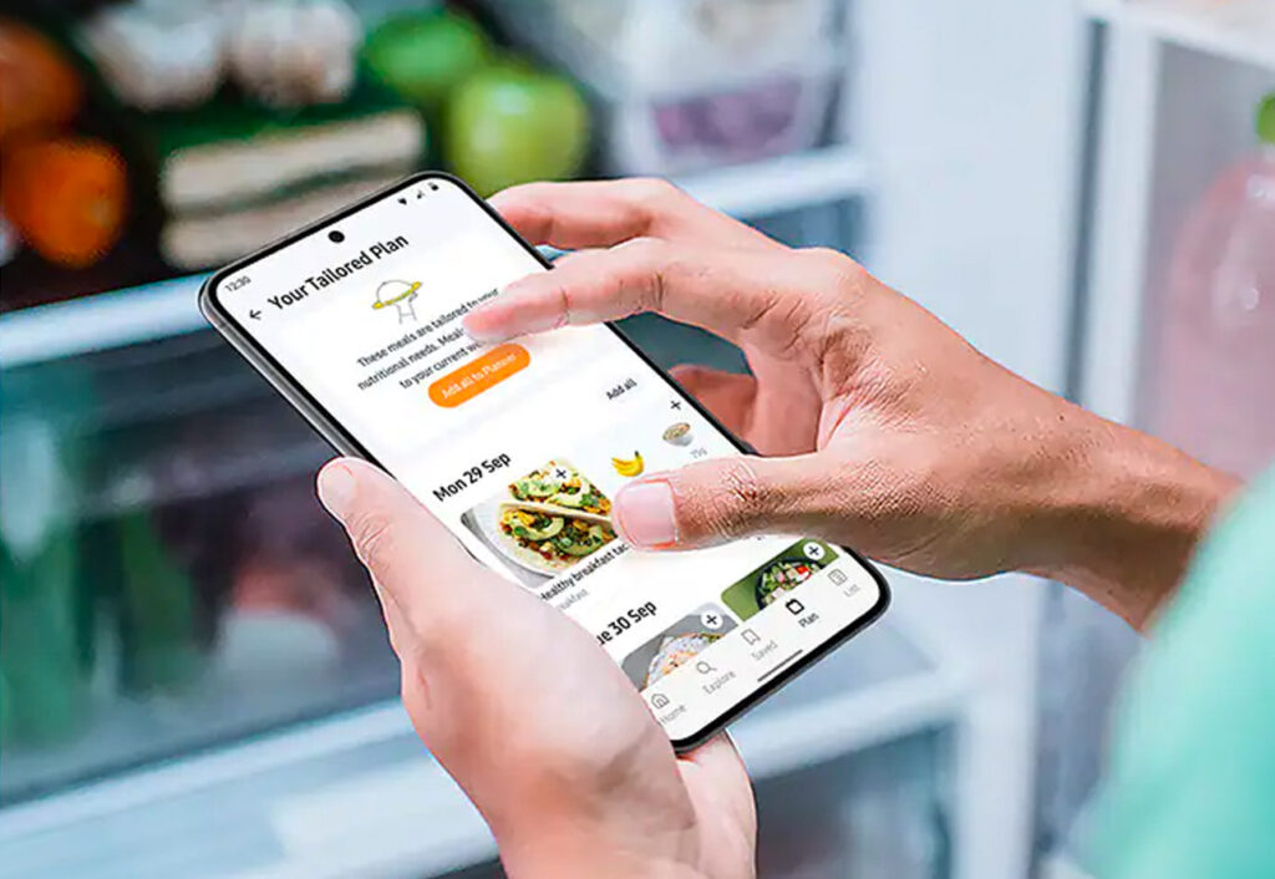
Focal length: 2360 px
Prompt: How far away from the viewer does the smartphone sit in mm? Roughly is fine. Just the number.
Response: 521

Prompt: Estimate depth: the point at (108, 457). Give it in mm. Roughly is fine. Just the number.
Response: 717

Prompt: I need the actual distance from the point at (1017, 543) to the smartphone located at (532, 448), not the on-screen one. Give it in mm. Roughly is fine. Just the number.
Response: 109

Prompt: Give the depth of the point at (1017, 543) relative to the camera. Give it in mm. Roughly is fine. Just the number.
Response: 523

